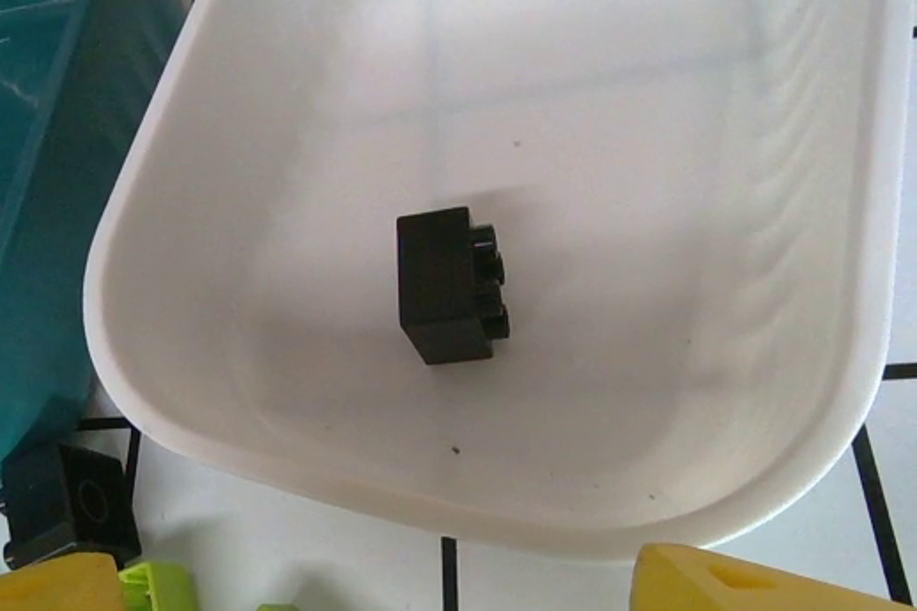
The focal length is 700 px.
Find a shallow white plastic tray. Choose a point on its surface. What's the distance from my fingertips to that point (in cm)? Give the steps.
Where the fingertips would meet: at (372, 587), depth ~ 9.3 cm
Shallow white plastic tray: at (712, 163), depth ~ 19.8 cm
Forward = object depth - fingertip depth = 19.8 - 9.3 = 10.5 cm
Right of the fingertips ~ 9.9 cm
Down from the fingertips ~ -8.2 cm
Straight-line distance = sqrt(forward**2 + right**2 + down**2) = sqrt(10.5**2 + 9.9**2 + (-8.2)**2) = 16.6 cm
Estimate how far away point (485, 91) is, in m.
0.229
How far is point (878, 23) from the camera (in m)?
0.135
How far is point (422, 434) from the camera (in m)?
0.193
